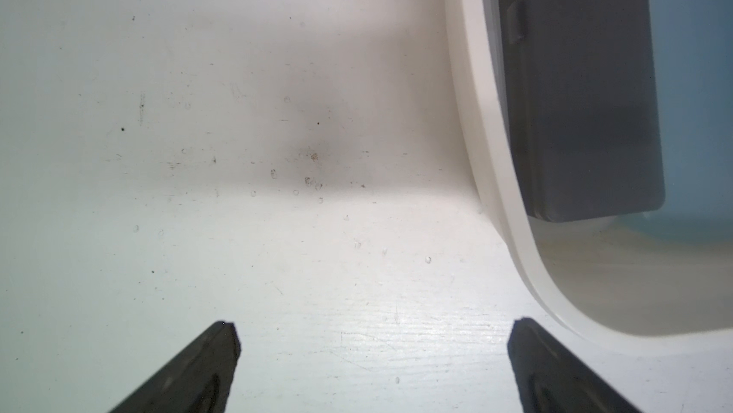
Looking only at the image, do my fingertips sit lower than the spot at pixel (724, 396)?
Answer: No.
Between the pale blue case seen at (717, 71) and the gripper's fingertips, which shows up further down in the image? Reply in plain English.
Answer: The gripper's fingertips are further down in the image.
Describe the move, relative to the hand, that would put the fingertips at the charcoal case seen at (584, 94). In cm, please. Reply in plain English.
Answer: 10.8 cm right, 5.3 cm up and 8.8 cm forward, relative to the hand.
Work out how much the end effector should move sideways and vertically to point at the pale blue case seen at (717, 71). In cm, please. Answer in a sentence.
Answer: You'd go 19.5 cm right and 6.0 cm up.
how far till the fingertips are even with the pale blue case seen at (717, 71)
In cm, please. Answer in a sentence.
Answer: That'd be 10.8 cm.
